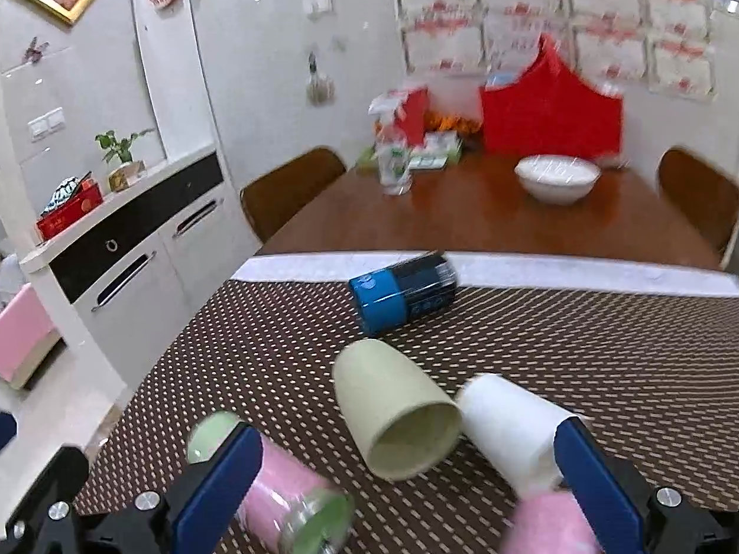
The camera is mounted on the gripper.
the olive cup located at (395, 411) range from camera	23.8 centimeters.
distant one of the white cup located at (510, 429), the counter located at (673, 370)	The counter.
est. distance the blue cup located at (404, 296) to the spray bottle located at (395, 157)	47.3 centimeters.
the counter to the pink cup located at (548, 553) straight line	26.4 centimeters.
